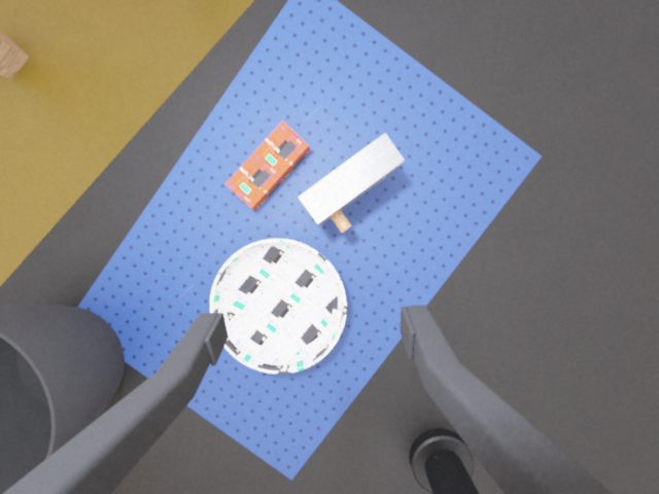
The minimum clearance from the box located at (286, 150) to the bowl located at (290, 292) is 48 millimeters.
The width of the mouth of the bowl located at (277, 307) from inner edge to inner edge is 171 millimeters.
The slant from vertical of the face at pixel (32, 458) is 11 degrees.
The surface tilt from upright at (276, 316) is 90 degrees.
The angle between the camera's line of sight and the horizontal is 86 degrees.
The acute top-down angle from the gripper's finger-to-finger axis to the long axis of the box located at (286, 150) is 44 degrees.
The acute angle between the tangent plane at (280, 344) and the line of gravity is 55 degrees.
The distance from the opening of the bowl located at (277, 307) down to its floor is 49 millimeters.
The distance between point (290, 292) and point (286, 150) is 199 millimeters.
